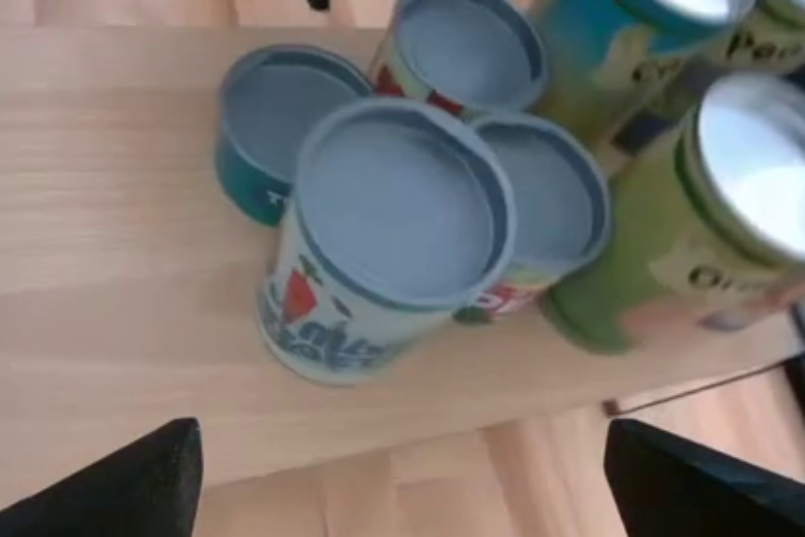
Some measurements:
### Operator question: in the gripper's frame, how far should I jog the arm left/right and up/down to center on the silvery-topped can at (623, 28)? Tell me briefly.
Shift 0.084 m right and 0.079 m up.

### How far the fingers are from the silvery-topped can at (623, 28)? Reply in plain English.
Straight-line range from the fingertips to the silvery-topped can at (623, 28): 0.189 m.

